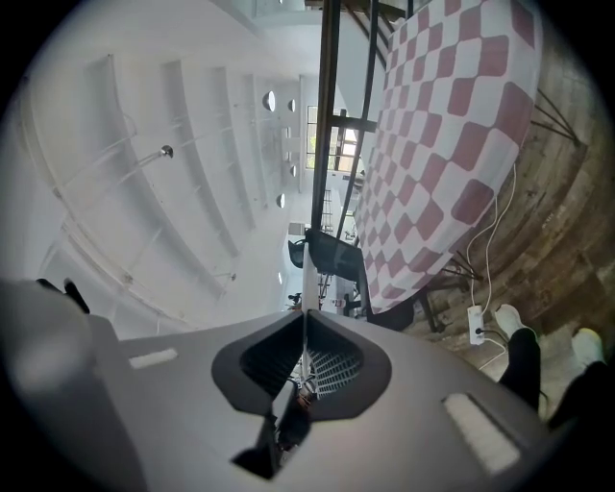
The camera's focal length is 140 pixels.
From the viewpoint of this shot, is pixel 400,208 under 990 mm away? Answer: Yep
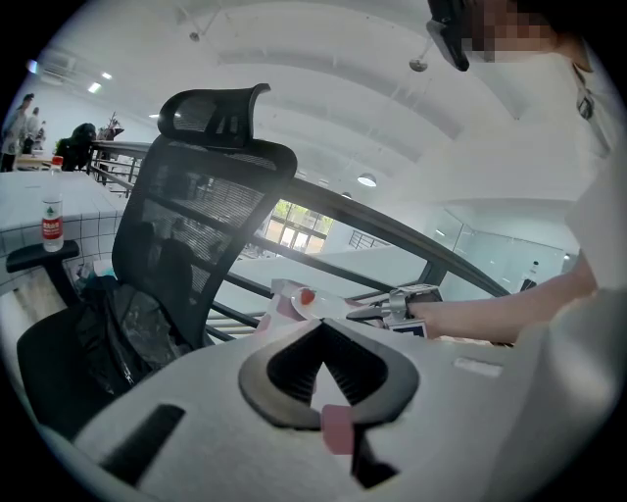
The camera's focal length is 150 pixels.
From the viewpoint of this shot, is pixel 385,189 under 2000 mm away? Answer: Nope
